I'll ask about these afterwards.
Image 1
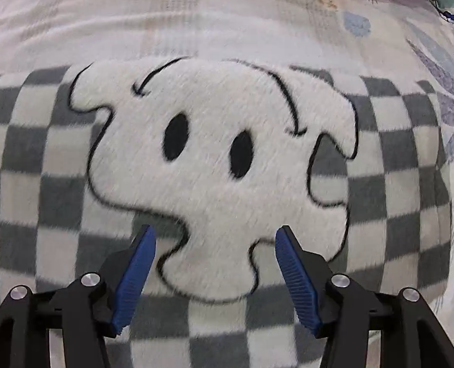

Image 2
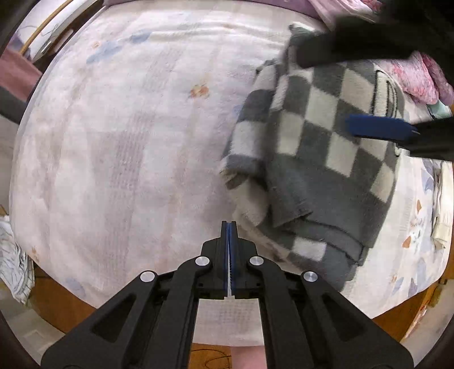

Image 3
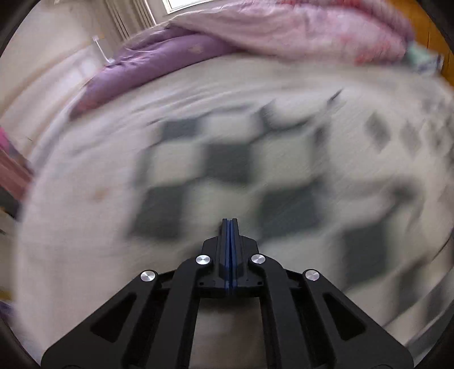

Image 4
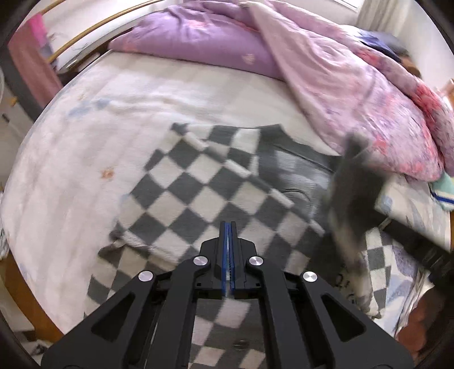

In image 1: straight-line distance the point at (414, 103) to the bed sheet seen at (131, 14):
39.9 centimetres
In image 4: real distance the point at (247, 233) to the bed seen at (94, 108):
50.7 centimetres
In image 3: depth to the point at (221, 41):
36.7 centimetres
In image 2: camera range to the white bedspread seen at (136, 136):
27.6 centimetres
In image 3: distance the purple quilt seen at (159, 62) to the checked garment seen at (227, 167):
45.8 centimetres
